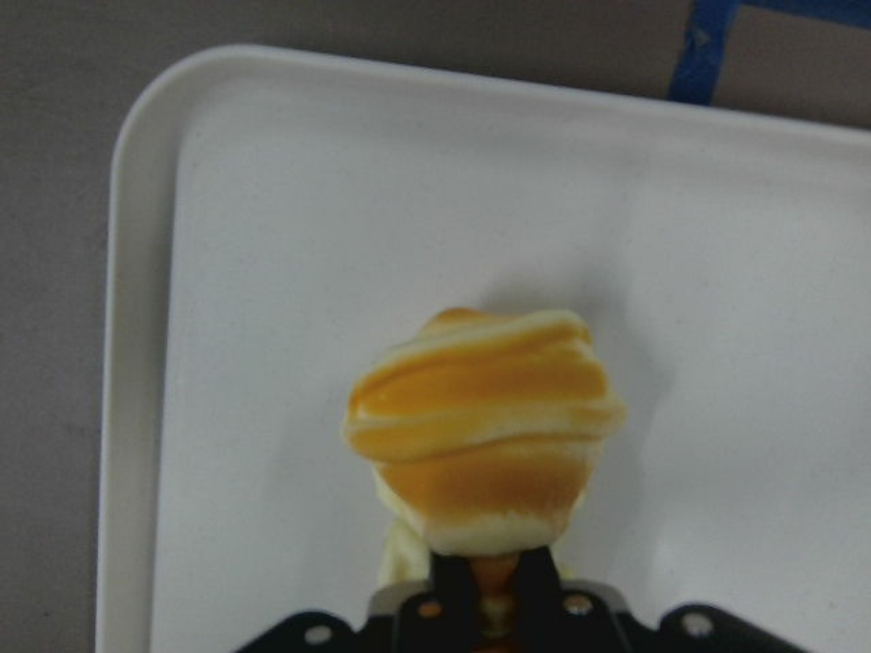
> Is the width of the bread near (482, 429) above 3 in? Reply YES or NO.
NO
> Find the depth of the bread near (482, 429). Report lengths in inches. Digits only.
4.9
